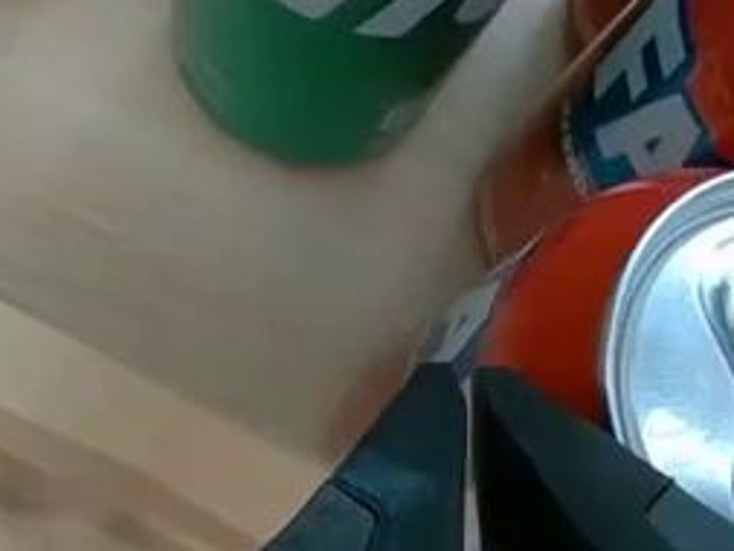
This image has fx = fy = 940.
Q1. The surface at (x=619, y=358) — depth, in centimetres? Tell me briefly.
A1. Seen from the camera, the surface at (x=619, y=358) lies at a depth of 10.1 centimetres.

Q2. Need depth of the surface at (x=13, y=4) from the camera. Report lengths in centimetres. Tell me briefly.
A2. The surface at (x=13, y=4) appears at a camera distance of 22.2 centimetres.

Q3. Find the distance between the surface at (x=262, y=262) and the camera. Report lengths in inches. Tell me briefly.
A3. The camera sees the surface at (x=262, y=262) at a depth of 8.7 inches.

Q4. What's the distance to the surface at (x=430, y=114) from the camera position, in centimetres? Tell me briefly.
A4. Measured from the camera, the surface at (x=430, y=114) is 24.0 centimetres away.

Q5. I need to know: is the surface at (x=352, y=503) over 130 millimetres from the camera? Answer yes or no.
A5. no

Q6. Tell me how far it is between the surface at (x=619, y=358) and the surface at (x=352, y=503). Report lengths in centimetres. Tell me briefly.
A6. Measured point to point, the surface at (x=619, y=358) and the surface at (x=352, y=503) are 4.2 centimetres apart.

